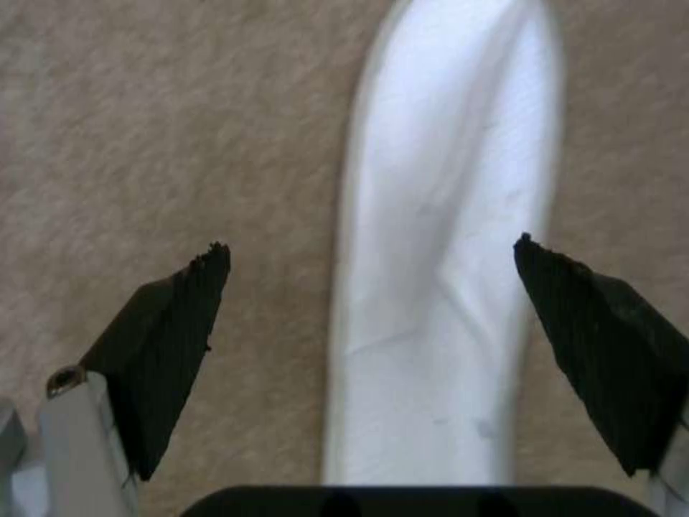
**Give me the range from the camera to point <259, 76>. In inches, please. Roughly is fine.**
8 in

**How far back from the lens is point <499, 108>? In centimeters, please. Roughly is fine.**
19 cm

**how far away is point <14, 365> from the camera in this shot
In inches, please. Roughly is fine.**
7 in

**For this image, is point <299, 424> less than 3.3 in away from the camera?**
no

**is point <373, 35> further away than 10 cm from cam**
yes

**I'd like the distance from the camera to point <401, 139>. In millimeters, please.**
189 mm

